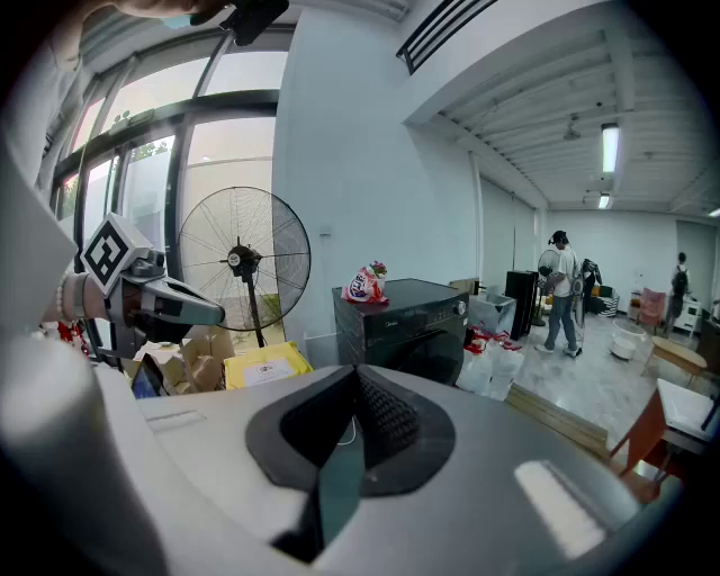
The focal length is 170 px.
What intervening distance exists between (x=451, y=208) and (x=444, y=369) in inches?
64.41

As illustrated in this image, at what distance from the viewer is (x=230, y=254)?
0.727 m

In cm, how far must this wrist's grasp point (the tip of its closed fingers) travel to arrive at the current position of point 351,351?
70.3

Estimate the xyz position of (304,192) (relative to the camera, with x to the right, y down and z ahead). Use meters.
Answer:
(-0.384, -0.651, 1.104)

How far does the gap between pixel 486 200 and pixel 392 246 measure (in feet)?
6.790

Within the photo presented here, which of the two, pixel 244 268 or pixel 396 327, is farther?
pixel 244 268

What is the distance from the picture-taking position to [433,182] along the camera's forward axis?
148.5cm

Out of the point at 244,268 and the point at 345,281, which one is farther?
the point at 345,281

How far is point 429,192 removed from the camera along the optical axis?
4.853 feet

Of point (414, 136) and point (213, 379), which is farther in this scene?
point (414, 136)

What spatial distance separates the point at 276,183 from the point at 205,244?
618mm

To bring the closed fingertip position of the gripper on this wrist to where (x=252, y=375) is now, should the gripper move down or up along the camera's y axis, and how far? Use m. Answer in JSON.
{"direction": "down", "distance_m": 0.346}

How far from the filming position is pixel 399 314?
0.607m

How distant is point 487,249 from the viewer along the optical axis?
7.149 ft

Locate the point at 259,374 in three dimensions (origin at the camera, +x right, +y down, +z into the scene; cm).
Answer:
(-43.2, 39.7, 63.2)

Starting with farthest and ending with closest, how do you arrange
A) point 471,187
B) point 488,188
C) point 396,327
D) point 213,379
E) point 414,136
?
point 488,188
point 471,187
point 414,136
point 213,379
point 396,327

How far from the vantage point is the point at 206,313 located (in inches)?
6.37

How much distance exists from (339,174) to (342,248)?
57.2 cm

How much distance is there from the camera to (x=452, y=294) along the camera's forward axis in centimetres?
74.3

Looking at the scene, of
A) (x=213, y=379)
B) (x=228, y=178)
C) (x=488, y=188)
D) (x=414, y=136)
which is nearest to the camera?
(x=213, y=379)

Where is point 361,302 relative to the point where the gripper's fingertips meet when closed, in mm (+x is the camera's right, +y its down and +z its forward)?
(23, 25, 608)

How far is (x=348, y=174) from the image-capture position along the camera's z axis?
3.900 feet

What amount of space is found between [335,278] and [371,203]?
26.50 inches

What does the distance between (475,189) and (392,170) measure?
129.7 centimetres

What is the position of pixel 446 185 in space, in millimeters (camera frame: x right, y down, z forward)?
(946, -1059, 1552)

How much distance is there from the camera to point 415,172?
139.2 centimetres

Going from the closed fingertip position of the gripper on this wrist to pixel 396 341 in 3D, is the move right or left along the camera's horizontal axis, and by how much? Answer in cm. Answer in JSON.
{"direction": "right", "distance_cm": 15.4}
